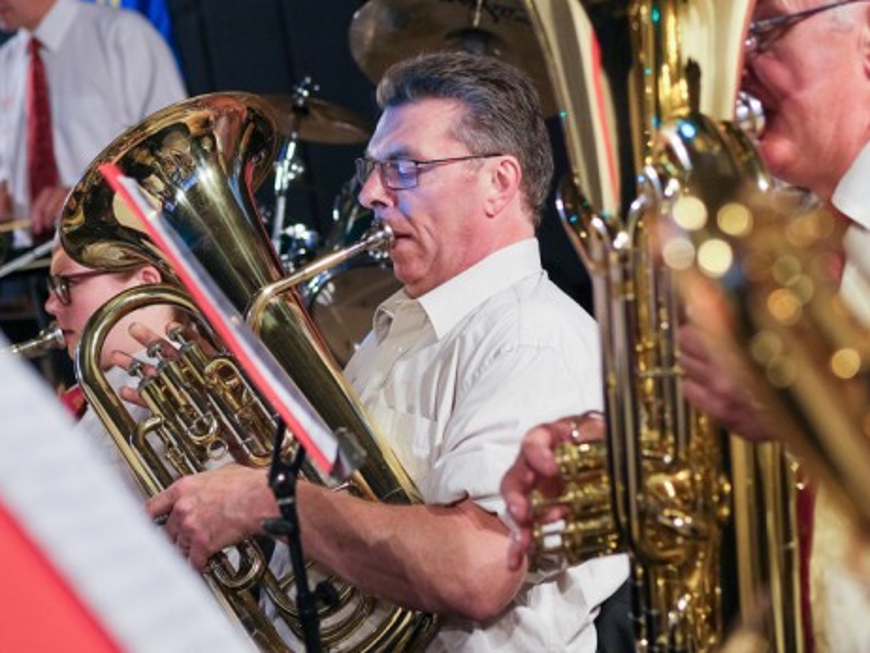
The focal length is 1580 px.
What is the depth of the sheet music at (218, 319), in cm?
153.6
